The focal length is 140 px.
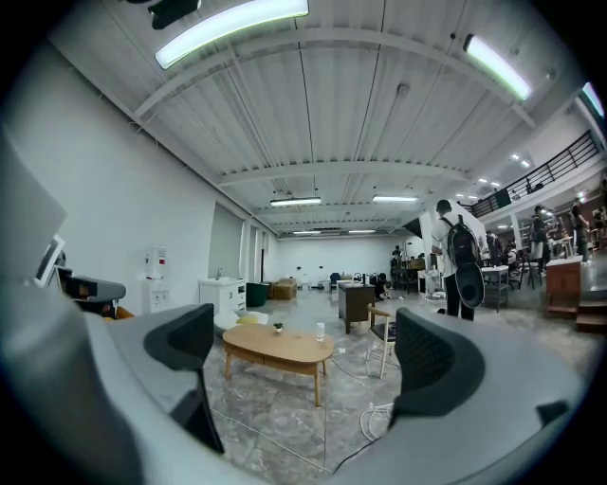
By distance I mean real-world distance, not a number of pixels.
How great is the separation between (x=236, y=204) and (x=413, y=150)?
416.0 cm

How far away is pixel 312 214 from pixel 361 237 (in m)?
2.09

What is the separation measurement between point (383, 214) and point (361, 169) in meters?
2.98

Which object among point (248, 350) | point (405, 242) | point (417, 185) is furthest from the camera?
point (405, 242)

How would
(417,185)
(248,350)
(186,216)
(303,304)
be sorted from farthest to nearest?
1. (303,304)
2. (417,185)
3. (186,216)
4. (248,350)

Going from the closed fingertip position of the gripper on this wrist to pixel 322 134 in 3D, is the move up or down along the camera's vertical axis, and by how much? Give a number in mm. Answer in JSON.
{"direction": "up", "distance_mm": 1550}

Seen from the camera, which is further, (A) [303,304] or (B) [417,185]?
(A) [303,304]

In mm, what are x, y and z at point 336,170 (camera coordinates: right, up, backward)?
(589, 1185, -2283)

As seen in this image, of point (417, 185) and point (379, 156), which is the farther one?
point (417, 185)

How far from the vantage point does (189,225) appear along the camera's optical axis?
2.10m

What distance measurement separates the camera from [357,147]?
6.466ft

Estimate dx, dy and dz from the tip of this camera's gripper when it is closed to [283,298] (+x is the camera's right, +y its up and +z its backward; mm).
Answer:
(-620, -1952, -4419)

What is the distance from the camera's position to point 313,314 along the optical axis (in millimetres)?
2983

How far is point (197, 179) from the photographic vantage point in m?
2.25

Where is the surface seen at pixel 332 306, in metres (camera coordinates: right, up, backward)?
(0.826, -1.837, -3.614)

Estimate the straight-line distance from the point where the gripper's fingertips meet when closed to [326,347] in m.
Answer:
1.18

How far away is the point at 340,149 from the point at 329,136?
0.33 m

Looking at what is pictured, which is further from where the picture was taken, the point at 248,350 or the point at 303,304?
the point at 303,304

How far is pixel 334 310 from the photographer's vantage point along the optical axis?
3.26 metres

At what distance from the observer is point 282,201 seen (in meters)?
3.18

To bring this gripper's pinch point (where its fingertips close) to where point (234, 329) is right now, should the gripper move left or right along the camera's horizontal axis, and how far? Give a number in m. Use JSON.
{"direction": "left", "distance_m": 0.669}

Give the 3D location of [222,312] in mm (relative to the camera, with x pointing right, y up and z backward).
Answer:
(-1392, -1287, -2154)

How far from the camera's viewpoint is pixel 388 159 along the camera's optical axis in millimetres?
2151

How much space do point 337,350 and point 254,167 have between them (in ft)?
10.53

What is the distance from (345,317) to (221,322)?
1.91 meters

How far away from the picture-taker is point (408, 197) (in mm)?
2840

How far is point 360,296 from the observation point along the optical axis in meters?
2.04
